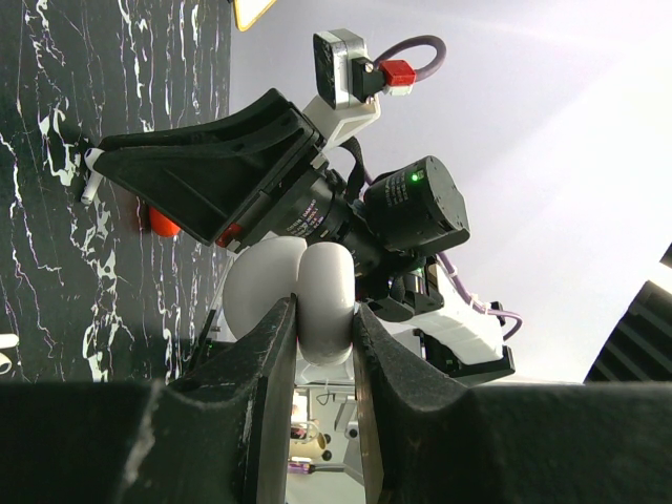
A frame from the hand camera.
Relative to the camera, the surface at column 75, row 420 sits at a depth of 1.2 inches.
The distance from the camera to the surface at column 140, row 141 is 9.8 inches.
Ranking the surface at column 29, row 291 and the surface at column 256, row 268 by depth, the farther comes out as the surface at column 29, row 291.
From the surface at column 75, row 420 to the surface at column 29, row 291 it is 8.1 inches.
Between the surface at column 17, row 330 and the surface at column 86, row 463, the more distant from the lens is the surface at column 17, row 330.
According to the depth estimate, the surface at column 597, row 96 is 29.5 inches from the camera.
